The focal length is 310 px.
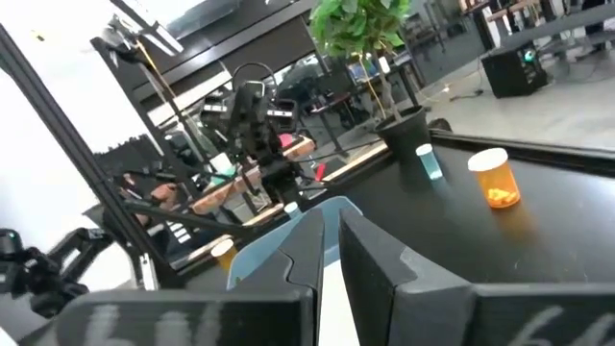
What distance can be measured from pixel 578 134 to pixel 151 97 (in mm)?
4133

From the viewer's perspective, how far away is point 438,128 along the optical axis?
749 mm

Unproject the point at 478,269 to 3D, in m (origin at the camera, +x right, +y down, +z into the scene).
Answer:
(0.180, 0.105, 0.323)

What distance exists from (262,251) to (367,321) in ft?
1.48

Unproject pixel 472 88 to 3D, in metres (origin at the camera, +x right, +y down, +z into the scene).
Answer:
(2.175, -1.052, 4.049)

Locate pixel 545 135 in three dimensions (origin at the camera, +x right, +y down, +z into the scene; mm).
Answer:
(1675, -233, 2156)

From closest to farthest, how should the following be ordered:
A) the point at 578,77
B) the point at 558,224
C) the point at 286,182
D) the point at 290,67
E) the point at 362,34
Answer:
the point at 558,224
the point at 362,34
the point at 286,182
the point at 578,77
the point at 290,67

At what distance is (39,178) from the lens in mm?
2816

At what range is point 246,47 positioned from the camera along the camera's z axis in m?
4.34

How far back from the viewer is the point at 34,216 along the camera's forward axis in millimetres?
2862

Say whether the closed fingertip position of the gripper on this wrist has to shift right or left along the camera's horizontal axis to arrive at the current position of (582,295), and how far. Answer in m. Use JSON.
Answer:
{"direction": "right", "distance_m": 0.021}

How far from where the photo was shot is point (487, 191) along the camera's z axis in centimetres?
39.7

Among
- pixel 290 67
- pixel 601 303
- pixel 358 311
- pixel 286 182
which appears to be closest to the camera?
pixel 601 303

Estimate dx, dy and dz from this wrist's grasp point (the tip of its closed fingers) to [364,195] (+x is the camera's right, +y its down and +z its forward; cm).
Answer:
(11.3, 3.7, 55.2)

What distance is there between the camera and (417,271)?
0.206 feet

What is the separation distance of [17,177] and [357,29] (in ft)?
11.43

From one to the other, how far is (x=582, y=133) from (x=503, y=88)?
1.37m

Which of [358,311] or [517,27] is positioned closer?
[358,311]

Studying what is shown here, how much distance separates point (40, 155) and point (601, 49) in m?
5.27

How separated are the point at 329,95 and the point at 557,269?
4.13 metres

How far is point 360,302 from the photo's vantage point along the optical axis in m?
0.08

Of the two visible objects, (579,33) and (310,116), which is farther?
(310,116)

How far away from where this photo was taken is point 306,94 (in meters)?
4.51

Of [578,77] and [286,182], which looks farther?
[578,77]

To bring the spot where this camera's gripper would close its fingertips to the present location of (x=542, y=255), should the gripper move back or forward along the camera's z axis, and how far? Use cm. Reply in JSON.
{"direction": "forward", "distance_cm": 18.9}

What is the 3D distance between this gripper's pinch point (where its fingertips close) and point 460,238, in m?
0.33

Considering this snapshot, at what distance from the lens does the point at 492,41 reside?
4.55 m
